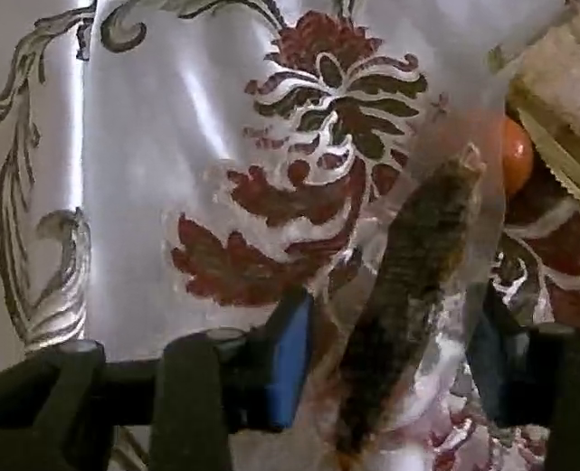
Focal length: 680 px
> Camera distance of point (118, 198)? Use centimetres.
21.1 centimetres
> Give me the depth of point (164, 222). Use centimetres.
20.9 centimetres
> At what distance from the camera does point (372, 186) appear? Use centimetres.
22.3 centimetres
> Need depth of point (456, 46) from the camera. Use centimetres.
25.0 centimetres
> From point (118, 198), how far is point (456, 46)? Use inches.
5.6 inches
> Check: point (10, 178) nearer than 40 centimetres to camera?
yes
